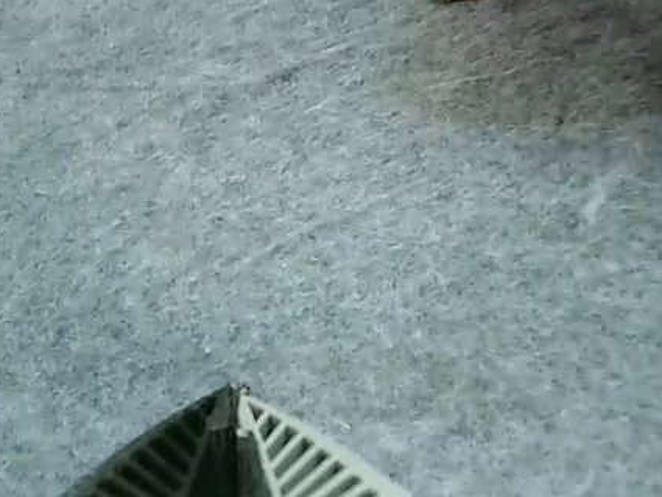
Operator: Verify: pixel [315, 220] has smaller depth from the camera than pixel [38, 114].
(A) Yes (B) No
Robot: A
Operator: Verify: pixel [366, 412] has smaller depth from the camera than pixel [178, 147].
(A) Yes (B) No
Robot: A
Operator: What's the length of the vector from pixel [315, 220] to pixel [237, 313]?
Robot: 3.1 cm.
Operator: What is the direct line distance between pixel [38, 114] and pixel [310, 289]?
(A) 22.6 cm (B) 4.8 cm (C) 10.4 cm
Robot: C
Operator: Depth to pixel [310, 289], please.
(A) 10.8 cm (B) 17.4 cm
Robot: B
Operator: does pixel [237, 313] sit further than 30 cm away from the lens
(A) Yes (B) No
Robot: B
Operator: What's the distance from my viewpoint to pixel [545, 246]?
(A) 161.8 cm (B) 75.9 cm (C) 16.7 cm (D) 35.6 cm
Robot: C
